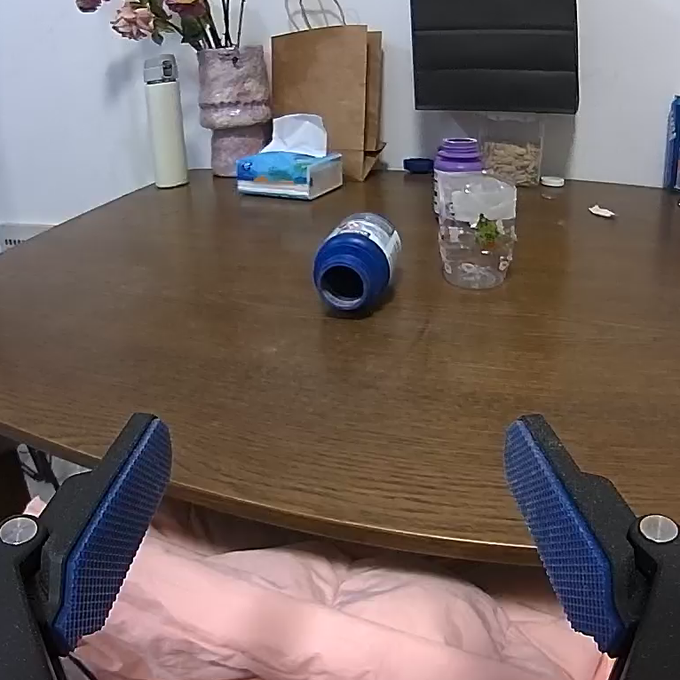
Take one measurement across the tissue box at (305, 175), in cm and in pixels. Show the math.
Actual size: about 16.0 cm
Edge pixels: (237, 172), (342, 177)
Apparent size = sqrt((342 - 237)^2 + (177 - 172)^2) = 105 px
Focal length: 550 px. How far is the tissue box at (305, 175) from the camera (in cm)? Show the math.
Depth = focal length * actual size / apparent size = 550 * 16.0 / 105 = 83.8 cm
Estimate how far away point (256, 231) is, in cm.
66.3
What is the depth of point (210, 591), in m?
0.237
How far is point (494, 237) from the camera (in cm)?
45.1
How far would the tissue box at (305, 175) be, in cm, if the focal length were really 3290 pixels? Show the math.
Depth = focal length * actual size / apparent size = 3290 * 16.0 / 105 = 501.3 cm
